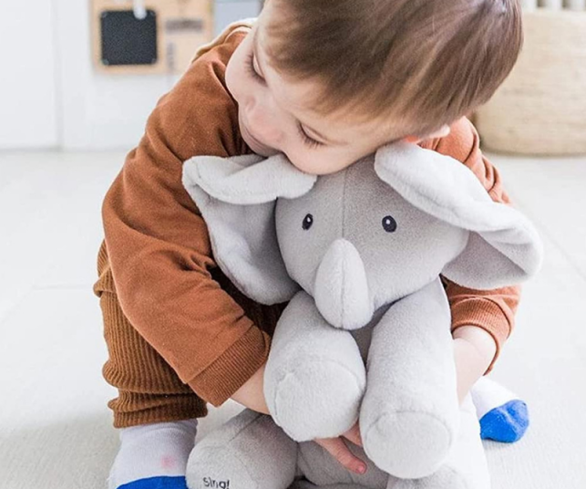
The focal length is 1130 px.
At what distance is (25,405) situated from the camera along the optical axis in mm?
1074

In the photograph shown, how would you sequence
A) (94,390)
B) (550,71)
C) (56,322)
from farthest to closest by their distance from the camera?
(550,71) > (56,322) > (94,390)

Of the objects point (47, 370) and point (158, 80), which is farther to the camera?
point (158, 80)

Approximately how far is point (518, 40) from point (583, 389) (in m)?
0.45

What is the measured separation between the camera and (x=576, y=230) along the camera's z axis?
69.1 inches

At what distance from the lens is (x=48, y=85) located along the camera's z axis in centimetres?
281

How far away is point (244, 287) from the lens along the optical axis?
0.83 m

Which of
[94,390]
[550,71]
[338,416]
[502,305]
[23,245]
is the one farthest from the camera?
[550,71]

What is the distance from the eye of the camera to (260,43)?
29.6 inches

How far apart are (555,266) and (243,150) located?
77cm

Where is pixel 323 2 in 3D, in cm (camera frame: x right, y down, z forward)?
(2, -15, 69)

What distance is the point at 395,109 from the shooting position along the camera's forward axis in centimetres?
71

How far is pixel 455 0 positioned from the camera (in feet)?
2.27

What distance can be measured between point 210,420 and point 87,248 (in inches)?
29.8

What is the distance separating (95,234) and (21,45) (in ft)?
3.74

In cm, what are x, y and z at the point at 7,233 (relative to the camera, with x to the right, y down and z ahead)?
(-46, -2, 183)

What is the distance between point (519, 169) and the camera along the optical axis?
7.72 ft

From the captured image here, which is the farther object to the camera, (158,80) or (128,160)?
(158,80)

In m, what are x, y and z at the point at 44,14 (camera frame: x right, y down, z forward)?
(-0.61, -0.56, 2.77)

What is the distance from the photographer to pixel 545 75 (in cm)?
247

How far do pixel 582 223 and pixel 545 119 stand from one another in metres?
0.72

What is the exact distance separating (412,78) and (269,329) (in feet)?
0.90

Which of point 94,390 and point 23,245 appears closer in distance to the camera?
point 94,390
